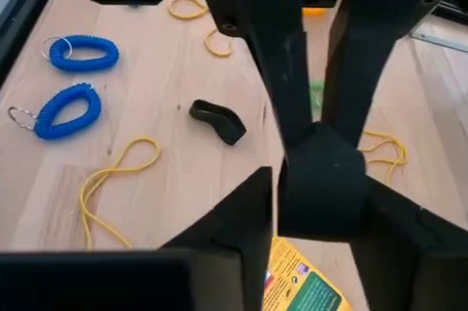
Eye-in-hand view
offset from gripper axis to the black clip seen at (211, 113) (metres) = left 0.07, then down 0.04
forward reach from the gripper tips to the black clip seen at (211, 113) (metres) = 0.20
